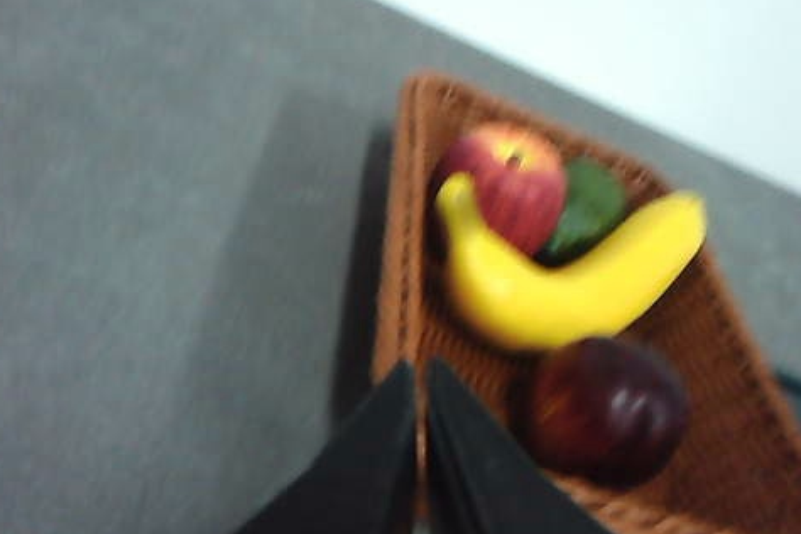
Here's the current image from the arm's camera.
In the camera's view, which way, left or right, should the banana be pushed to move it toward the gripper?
Left
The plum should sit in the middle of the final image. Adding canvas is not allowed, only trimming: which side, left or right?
Left
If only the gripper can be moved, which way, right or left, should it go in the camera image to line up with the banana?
Right
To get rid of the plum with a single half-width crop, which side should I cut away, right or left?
Right
